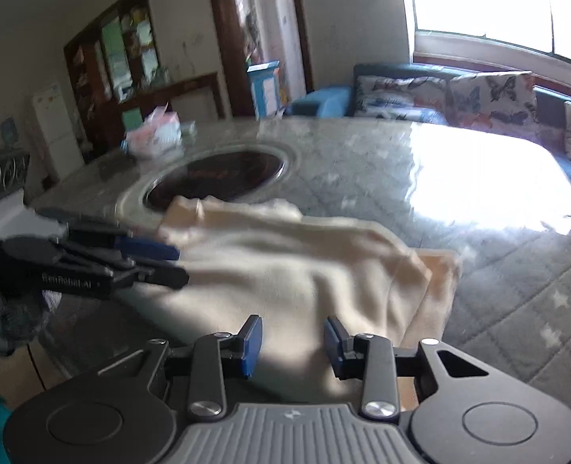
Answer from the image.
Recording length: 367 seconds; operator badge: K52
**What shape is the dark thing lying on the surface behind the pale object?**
Round

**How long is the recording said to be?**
367 seconds

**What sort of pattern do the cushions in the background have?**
A mottled, multicoloured print

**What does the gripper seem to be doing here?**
It seems to be reaching for or handling a pale, soft-looking object on a dark surface.

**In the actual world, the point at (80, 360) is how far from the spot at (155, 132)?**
Around 55.4 centimeters.

